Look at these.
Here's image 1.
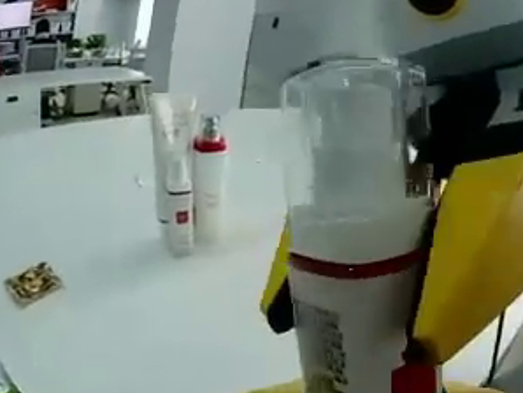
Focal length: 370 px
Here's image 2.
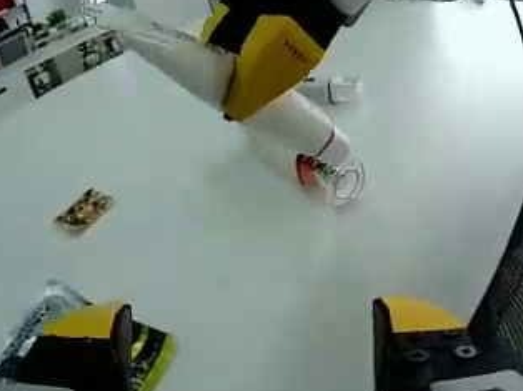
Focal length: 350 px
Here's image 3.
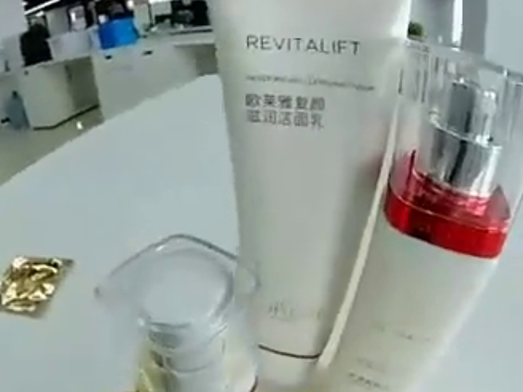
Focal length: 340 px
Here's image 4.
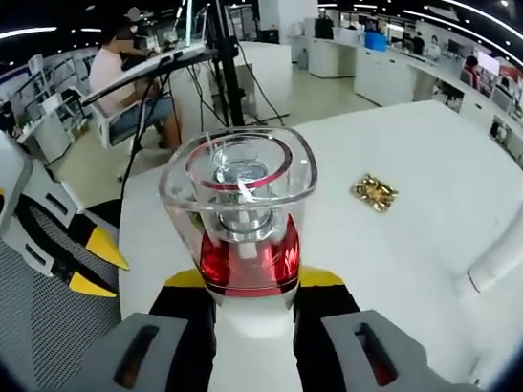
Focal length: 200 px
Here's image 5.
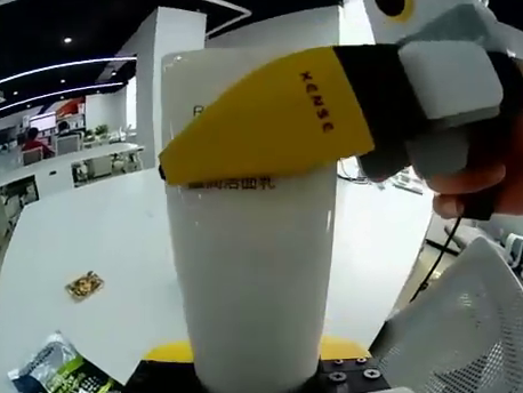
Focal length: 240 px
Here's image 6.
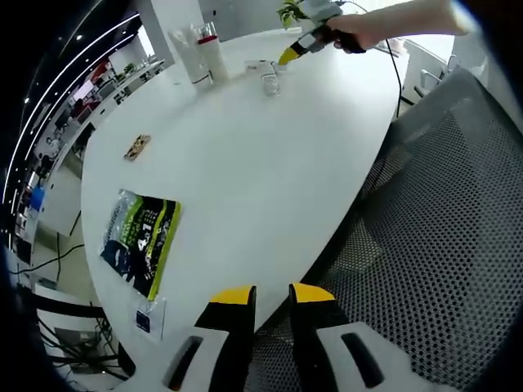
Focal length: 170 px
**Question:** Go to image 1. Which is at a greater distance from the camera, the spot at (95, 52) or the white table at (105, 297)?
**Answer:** The spot at (95, 52)

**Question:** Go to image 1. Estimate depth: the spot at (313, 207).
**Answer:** Approx. 2.8 in

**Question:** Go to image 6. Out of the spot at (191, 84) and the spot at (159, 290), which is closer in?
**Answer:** The spot at (159, 290)

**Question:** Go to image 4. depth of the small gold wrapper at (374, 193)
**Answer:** Approx. 10.5 in

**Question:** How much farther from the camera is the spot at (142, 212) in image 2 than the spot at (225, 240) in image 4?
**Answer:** 11.0 in

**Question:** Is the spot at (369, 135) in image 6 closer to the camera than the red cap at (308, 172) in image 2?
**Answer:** Yes

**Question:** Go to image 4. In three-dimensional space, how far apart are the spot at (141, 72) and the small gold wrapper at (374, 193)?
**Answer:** Approx. 17.1 in

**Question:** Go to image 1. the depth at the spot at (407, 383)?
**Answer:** Approx. 2.7 in

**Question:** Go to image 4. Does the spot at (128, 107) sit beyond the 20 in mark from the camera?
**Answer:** Yes

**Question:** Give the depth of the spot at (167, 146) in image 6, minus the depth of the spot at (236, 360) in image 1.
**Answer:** -2.4 in

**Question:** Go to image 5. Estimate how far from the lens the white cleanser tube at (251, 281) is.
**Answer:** Approx. 2.2 in

